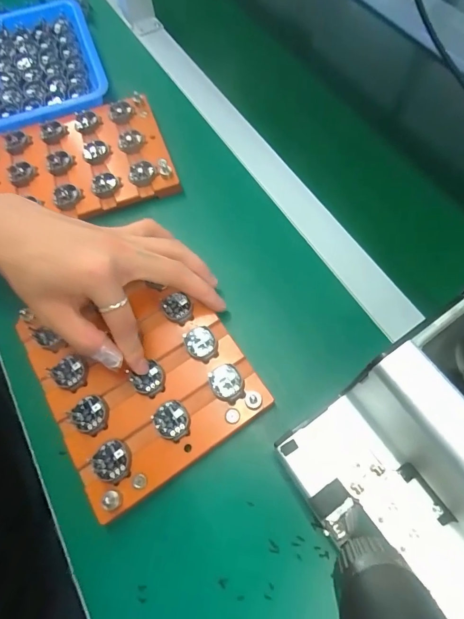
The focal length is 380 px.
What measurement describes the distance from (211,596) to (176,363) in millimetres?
162

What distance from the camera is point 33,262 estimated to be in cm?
26.2

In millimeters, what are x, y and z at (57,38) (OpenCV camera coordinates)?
(-235, -368, 506)

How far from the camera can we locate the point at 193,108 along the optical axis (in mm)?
462

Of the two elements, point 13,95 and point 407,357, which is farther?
point 13,95

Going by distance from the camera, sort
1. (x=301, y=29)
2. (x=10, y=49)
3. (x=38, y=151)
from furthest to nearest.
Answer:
(x=301, y=29), (x=10, y=49), (x=38, y=151)

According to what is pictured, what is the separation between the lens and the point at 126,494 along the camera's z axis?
0.926 ft

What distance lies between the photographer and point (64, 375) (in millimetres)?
317

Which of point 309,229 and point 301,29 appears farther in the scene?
point 301,29

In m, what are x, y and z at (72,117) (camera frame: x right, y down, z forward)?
(-0.181, -0.220, 0.431)

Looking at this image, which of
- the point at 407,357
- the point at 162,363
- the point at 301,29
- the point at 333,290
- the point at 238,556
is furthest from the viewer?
the point at 301,29

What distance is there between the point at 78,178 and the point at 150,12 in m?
0.305

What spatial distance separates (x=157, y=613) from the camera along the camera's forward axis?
0.266 metres

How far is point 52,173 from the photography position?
16.15 inches

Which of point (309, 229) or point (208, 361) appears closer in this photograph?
point (208, 361)

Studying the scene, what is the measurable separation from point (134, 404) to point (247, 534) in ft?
0.418

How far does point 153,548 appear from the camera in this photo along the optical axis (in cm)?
28.6

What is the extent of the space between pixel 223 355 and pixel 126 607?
18.1cm

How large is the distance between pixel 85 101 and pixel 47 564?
50.2 cm

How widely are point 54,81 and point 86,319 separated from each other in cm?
36.7

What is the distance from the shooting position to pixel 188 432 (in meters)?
0.294

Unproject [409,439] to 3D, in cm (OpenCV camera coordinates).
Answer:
(10.1, 7.3, 21.0)

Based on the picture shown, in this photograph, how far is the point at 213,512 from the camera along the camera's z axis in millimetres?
290
